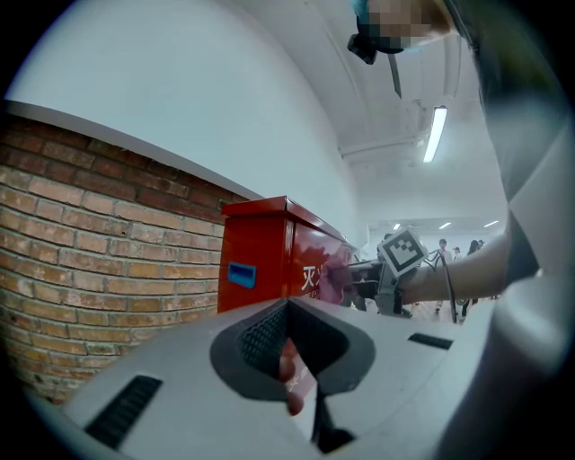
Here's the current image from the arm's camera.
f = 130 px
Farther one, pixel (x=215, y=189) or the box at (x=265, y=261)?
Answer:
Pixel (x=215, y=189)
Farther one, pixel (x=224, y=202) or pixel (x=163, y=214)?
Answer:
Pixel (x=224, y=202)
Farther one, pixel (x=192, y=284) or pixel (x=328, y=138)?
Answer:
Pixel (x=328, y=138)
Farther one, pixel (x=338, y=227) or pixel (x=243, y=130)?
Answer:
Pixel (x=338, y=227)
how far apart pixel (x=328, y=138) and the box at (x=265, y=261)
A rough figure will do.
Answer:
184 cm
